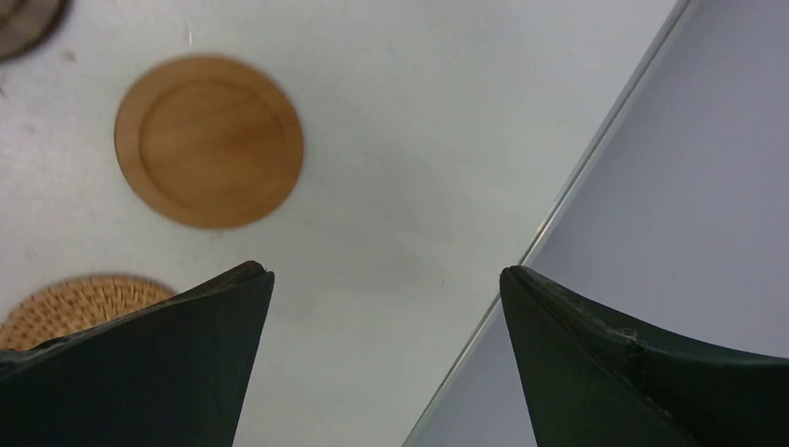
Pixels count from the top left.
* **jaw tip to the woven coaster at (86, 300) distance:** 17.1 centimeters.
